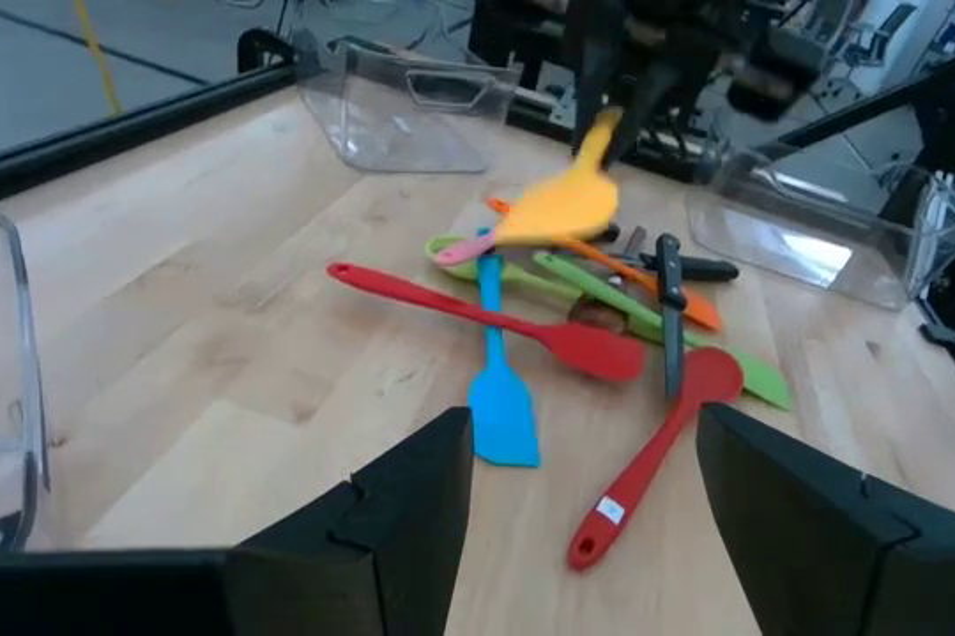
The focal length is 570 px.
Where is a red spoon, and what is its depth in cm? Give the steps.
Location: (596, 352)
Edges: (331, 264), (641, 367)
Span in pixels = √((641 − 331)² + (367 − 264)²) = 327 px
True span ≈ 20.8 cm
Distance from the camera = focal length × true span ÷ span in pixels = 570 × 20.8 ÷ 327 = 36.3 cm
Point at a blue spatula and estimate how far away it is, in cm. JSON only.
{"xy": [506, 439], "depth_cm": 30.9}
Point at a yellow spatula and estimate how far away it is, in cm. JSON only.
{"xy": [577, 193], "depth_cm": 27.8}
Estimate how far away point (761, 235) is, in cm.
61.1
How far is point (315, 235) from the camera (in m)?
0.418
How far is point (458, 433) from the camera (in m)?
0.092
